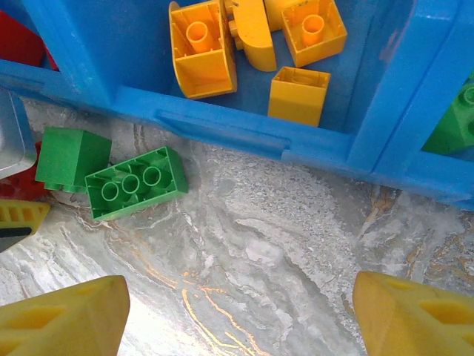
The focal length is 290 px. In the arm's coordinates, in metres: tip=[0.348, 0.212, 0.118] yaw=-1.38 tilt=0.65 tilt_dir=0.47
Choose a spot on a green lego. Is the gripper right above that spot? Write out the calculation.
Green lego: pixel (145, 181)
Going straight down, the gripper lands at: (271, 258)
Offset right in the picture ≈ -0.079 m
Offset up in the picture ≈ 0.052 m
Picture right, in the arm's axes = (cos(yaw), sin(yaw)) = (cos(-1.38), sin(-1.38)) = (0.190, -0.982)
Picture up, in the arm's axes = (-sin(yaw), cos(yaw)) = (0.982, 0.190)
Move = offset right * picture right + offset up * picture up = -0.079 * (0.190, -0.982) + 0.052 * (0.982, 0.190) = (0.036, 0.087) m
Target = tip + move = (0.348, 0.212) + (0.036, 0.087) = (0.384, 0.299) m
Length of the move = sqrt(0.036^2 + 0.087^2) = 0.094 m
Lined up (within 0.02 m)? 0.094 >= 0.02, so no
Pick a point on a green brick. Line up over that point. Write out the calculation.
Green brick: pixel (453, 135)
Going straight down, the gripper lands at: (271, 258)
Offset right in the picture ≈ 0.100 m
Offset up in the picture ≈ 0.064 m
Picture right, in the arm's axes = (cos(yaw), sin(yaw)) = (cos(-1.38), sin(-1.38)) = (0.190, -0.982)
Picture up, in the arm's axes = (-sin(yaw), cos(yaw)) = (0.982, 0.190)
Move = offset right * picture right + offset up * picture up = 0.100 * (0.190, -0.982) + 0.064 * (0.982, 0.190) = (0.082, -0.086) m
Target = tip + move = (0.348, 0.212) + (0.082, -0.086) = (0.430, 0.126) m
Length of the move = sqrt(0.082^2 + (-0.086)^2) = 0.119 m
Lined up already (within 0.02 m)? 0.119 >= 0.02, so no
